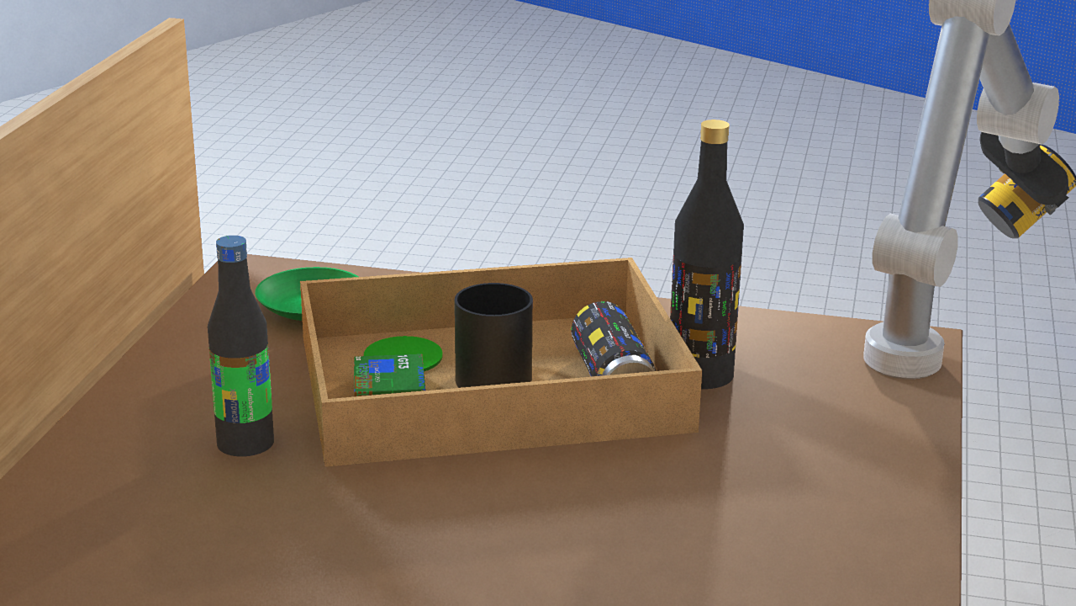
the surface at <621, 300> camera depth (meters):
2.1
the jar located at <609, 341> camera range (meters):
1.9
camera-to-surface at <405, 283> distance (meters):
2.0
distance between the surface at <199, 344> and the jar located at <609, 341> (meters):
0.5
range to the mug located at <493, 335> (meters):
1.8
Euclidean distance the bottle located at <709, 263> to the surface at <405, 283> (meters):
0.4
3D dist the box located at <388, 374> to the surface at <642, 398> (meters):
0.3
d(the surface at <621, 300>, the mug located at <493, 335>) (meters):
0.3
